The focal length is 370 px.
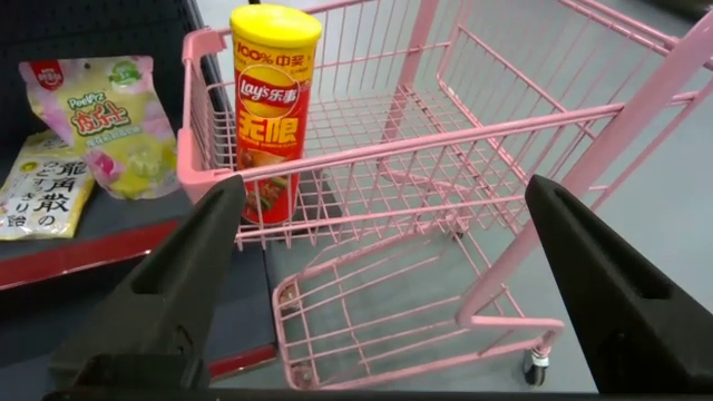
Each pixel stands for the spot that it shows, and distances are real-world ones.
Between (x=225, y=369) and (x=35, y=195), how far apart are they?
502 mm

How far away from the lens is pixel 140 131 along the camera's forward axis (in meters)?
0.51

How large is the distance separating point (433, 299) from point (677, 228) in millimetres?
810

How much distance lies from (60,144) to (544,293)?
1108 mm

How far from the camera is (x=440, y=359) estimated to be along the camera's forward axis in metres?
0.88

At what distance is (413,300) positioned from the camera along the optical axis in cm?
97.7

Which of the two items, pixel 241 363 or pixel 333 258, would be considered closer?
pixel 241 363

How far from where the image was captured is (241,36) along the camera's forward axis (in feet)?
0.87

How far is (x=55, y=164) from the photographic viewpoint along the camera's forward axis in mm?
592

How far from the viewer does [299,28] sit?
0.897ft

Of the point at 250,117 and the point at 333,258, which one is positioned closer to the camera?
the point at 250,117

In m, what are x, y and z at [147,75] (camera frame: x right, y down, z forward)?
(-0.266, -0.165, 0.476)

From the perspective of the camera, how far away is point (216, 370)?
2.671ft

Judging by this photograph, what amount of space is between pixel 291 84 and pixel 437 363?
74.1 cm

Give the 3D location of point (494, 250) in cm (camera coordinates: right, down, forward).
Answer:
(41.9, 14.3, 109.9)

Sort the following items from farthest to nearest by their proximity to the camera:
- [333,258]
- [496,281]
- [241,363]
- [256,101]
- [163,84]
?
1. [333,258]
2. [241,363]
3. [163,84]
4. [496,281]
5. [256,101]

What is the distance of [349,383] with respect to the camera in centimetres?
82.4

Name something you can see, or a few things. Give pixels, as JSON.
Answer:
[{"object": "pink cart", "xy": [446, 139]}]
